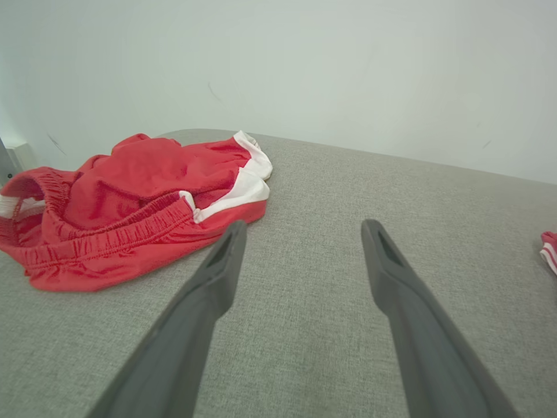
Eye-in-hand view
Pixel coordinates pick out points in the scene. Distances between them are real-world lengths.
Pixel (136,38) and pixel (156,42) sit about four centimetres from each other.
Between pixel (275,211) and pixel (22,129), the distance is eighty-nine centimetres.
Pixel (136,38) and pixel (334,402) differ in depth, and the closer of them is pixel (334,402).
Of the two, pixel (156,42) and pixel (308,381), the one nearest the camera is pixel (308,381).
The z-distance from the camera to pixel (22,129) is eighty centimetres.
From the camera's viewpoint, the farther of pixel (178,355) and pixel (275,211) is pixel (275,211).
